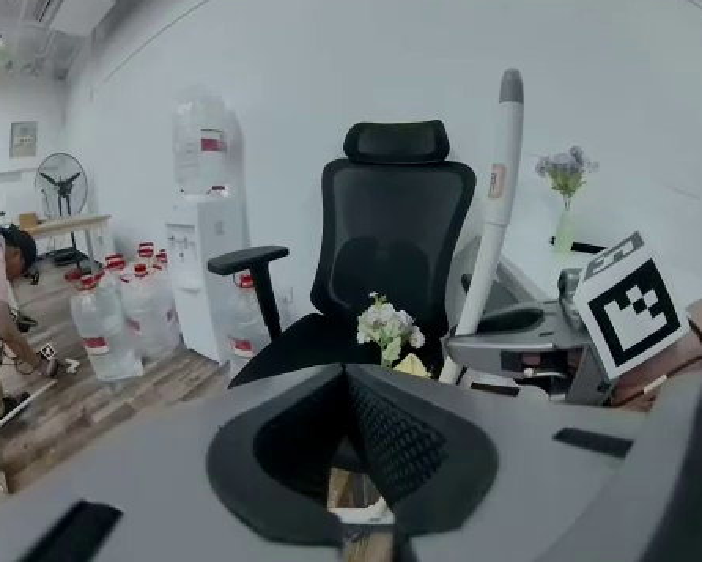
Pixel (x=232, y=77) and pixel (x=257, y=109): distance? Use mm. ~281 millimetres
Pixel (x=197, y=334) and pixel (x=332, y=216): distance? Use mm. ~975 millimetres
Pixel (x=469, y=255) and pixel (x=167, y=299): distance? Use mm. ~1510 millimetres
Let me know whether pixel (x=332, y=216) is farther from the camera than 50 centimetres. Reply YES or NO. YES
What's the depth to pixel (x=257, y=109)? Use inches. ~35.3 inches
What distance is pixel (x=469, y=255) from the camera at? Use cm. ~85.6 centimetres
